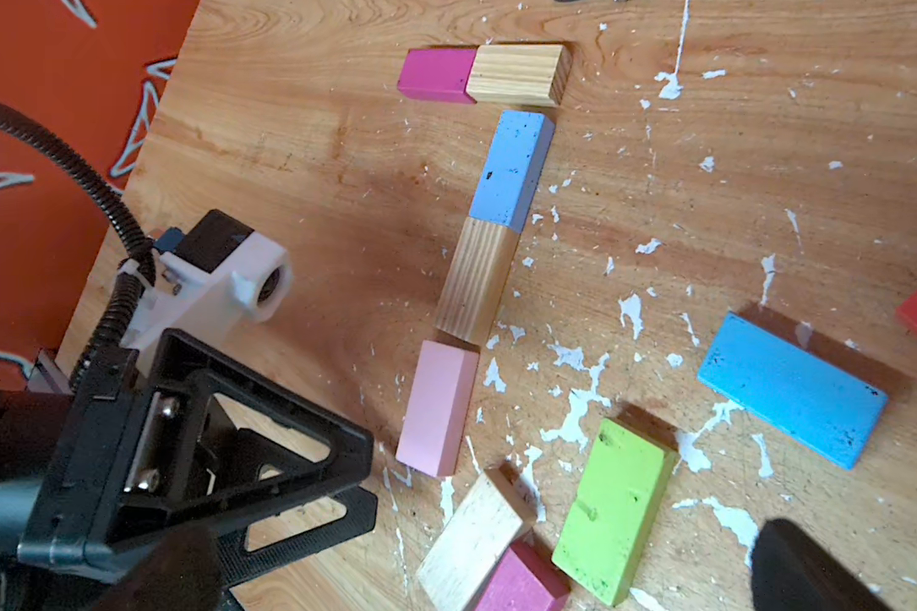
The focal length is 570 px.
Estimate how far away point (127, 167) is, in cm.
65.7
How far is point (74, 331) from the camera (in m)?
0.588
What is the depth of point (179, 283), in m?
0.237
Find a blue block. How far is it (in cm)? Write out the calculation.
Pixel: (524, 133)
Endpoints: (495, 223), (530, 112)
Size in the image = √((530 - 495)² + (223 - 112)²) = 116 px
Actual size ≈ 6.0 cm
Depth = focal length · actual size / size in the image = 570 · 6.0 / 116 = 29.5 cm
